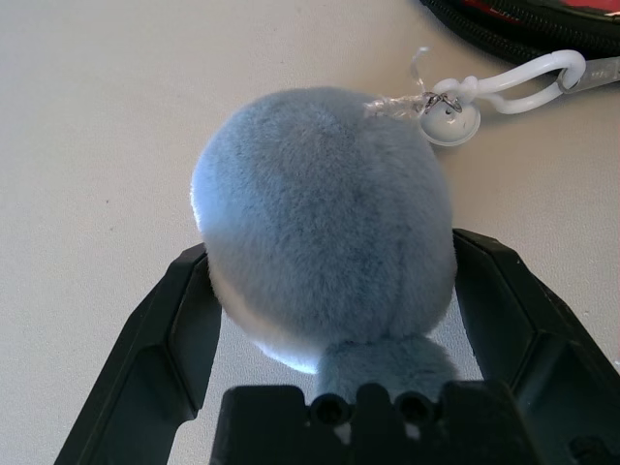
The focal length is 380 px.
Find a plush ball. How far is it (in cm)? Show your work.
Location: (322, 201)
Opposite edges: (207, 252), (450, 213)
Span in pixels = √((450 − 207)² + (252 − 213)²) = 246 px
Actual span ≈ 6.5 cm
Distance from the camera = focal length × actual span ÷ span in pixels = 380 × 6.5 ÷ 246 = 10.0 cm
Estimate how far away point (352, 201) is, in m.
0.093
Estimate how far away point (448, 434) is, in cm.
5.7
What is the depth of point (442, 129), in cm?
14.4
